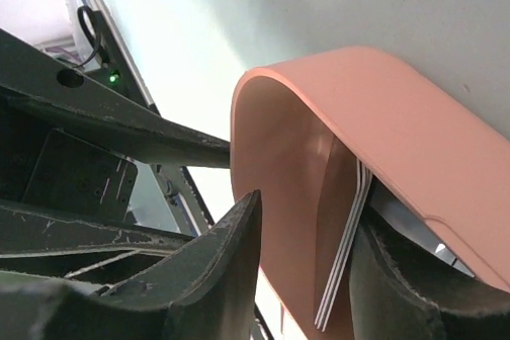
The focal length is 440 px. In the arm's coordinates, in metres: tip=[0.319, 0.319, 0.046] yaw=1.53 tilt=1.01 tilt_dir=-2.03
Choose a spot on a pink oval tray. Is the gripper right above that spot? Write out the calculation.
Pink oval tray: pixel (442, 161)
Spot straight below the gripper: (377, 169)
Offset right in the image: about 0.048 m
Offset up in the image: about 0.039 m
Image right, in the arm's axes = (cos(yaw), sin(yaw)) = (cos(1.53), sin(1.53)) = (0.041, 0.999)
Image up, in the arm's axes = (-sin(yaw), cos(yaw)) = (-0.999, 0.041)
Move = offset right * image right + offset up * image up = 0.048 * (0.041, 0.999) + 0.039 * (-0.999, 0.041) = (-0.037, 0.050) m
New position = tip + move = (0.319, 0.319) + (-0.037, 0.050) = (0.282, 0.369) m
Distance to move = sqrt((-0.037)^2 + 0.050^2) = 0.062 m
Lined up (within 0.02 m)? 0.062 >= 0.02, so no
